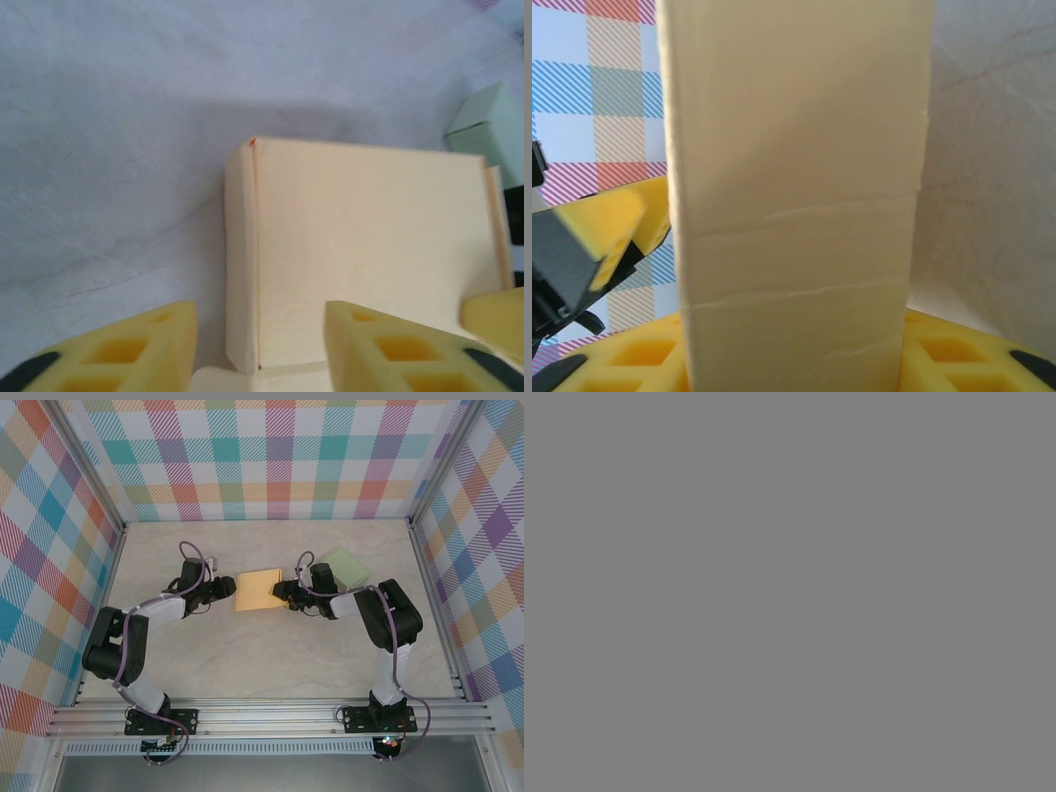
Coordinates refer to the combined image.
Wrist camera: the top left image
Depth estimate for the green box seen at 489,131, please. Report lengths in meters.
0.314m
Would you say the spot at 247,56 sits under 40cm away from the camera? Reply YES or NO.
YES
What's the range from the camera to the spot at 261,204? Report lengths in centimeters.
14.0cm
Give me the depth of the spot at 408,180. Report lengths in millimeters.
172mm
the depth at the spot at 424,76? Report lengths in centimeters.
35.2cm
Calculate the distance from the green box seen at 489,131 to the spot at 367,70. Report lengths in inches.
5.5in
